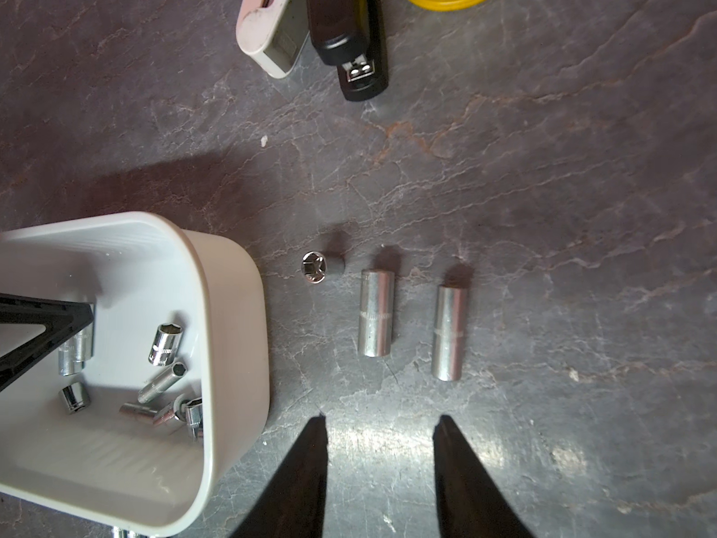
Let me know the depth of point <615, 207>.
Looks like 14.3 cm.
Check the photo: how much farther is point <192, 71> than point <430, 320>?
It's 6.4 cm farther away.
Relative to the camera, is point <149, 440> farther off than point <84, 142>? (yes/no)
no
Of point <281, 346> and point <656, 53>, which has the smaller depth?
Point <656, 53> is in front.
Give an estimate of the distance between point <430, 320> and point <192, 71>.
Close to 25.3 cm.
